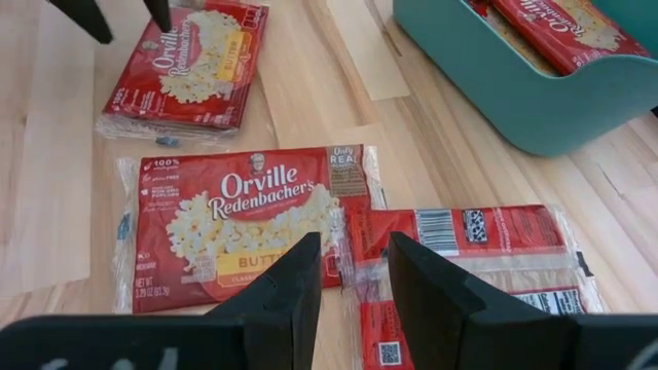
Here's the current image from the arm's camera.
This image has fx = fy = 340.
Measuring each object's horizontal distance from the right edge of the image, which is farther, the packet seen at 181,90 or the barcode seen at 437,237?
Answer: the packet
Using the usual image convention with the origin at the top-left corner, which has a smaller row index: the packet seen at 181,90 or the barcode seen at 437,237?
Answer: the packet
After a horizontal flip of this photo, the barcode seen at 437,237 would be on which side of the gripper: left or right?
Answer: left
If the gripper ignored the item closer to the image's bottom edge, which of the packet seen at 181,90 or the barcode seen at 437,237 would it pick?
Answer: the packet
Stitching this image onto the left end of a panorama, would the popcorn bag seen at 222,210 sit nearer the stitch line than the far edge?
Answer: no
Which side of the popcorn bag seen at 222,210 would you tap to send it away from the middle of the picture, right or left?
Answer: right
